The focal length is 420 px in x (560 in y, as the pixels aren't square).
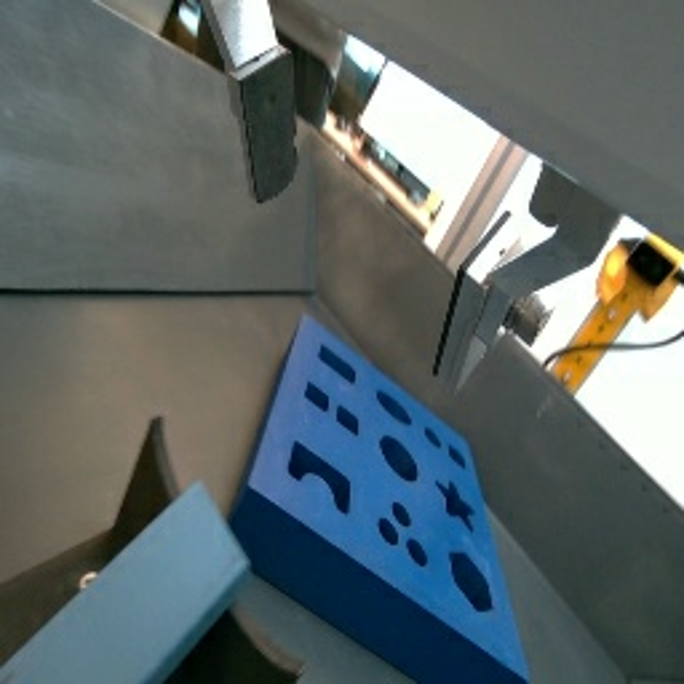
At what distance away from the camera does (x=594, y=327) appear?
0.548 m

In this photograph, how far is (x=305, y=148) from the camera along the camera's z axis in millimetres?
664

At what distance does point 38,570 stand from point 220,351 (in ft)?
0.775

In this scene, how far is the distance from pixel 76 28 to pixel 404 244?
429 mm

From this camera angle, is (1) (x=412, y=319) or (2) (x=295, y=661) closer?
(2) (x=295, y=661)

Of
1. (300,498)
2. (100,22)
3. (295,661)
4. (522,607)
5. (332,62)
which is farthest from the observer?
(332,62)

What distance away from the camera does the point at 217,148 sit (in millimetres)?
505

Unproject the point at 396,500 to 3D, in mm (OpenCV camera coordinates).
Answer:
(52, 99, 344)

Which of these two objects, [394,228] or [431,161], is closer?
[394,228]

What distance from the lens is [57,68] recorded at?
1.160 ft

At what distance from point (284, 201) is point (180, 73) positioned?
0.191 metres

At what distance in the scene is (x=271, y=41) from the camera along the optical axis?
141 mm

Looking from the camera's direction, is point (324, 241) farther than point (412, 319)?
Yes

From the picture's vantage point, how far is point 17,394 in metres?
0.272

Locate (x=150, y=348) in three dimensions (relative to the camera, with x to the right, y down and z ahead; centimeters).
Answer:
(-16.4, 0.5, 37.2)

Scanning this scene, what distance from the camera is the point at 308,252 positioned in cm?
65.2

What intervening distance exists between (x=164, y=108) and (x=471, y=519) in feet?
1.461

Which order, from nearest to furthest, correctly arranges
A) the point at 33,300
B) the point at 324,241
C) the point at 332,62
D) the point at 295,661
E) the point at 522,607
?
the point at 295,661
the point at 33,300
the point at 522,607
the point at 324,241
the point at 332,62

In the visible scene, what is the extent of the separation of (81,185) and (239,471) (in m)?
0.235

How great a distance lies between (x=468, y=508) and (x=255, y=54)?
1.215ft

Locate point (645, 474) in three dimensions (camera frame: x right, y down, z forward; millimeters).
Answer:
(363, 116, 482)

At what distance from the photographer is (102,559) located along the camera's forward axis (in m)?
0.231

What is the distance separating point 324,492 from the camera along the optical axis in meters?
0.301
